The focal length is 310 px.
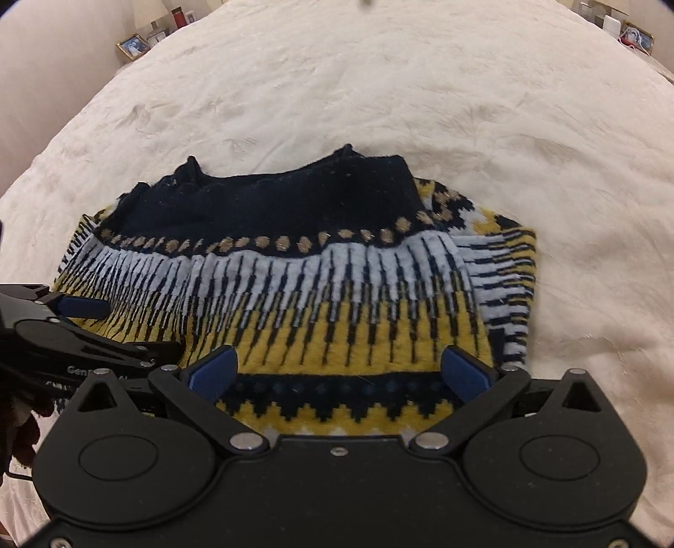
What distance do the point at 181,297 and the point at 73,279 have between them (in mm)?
165

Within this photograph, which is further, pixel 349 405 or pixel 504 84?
pixel 504 84

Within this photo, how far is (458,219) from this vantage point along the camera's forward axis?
219mm

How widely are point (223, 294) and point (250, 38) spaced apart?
0.691 metres

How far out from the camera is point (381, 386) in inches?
6.19

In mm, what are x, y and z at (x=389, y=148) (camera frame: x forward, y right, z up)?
(264, 42, 118)

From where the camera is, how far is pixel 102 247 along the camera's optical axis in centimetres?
25.6

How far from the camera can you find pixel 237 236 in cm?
23.8

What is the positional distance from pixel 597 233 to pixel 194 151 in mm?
417

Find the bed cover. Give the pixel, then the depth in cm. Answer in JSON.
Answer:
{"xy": [421, 84], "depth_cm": 33.1}

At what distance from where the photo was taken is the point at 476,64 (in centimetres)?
36.9

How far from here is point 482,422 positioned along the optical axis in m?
0.062

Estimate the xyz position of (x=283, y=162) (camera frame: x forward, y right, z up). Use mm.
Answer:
(281, -56, 111)

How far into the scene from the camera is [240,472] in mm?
47

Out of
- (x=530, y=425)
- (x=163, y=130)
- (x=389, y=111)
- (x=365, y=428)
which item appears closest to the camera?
(x=530, y=425)

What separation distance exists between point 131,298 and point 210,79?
1.429 ft

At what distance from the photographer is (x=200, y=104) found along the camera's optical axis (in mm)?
383

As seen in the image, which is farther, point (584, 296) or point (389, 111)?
point (389, 111)
